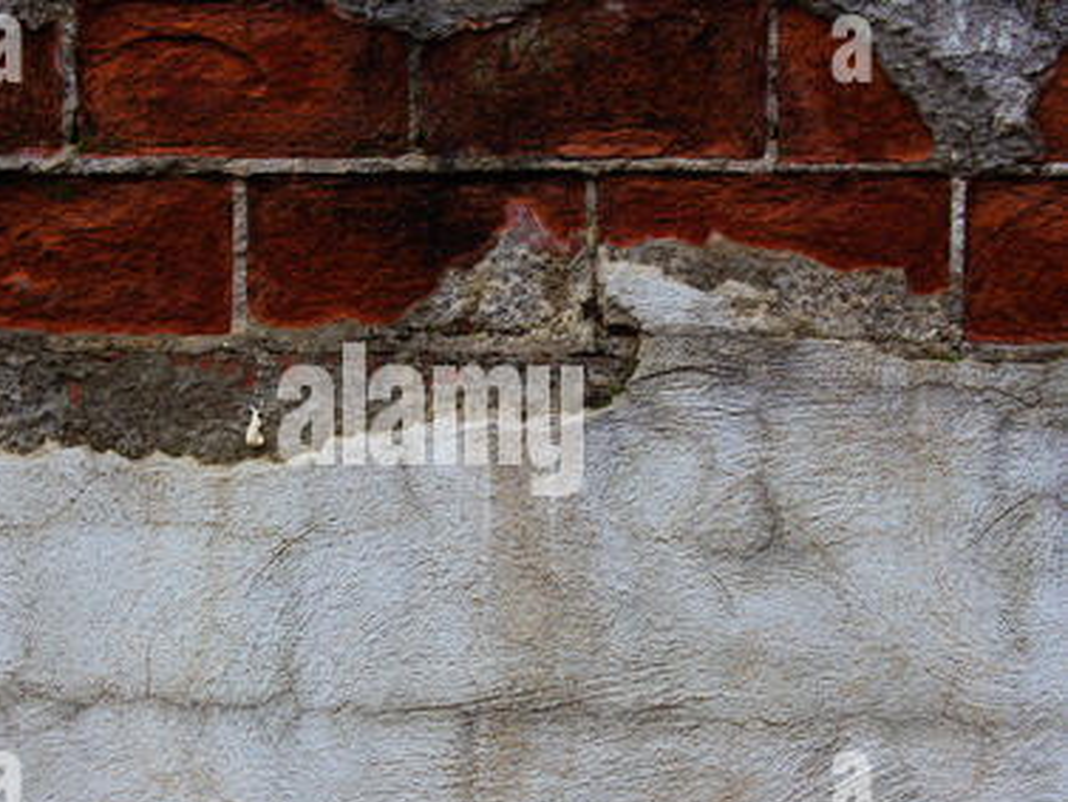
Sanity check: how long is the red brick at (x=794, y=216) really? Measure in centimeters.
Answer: My estimate is 22.0 centimeters.
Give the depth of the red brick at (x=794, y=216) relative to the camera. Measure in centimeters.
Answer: Around 123.6 centimeters.
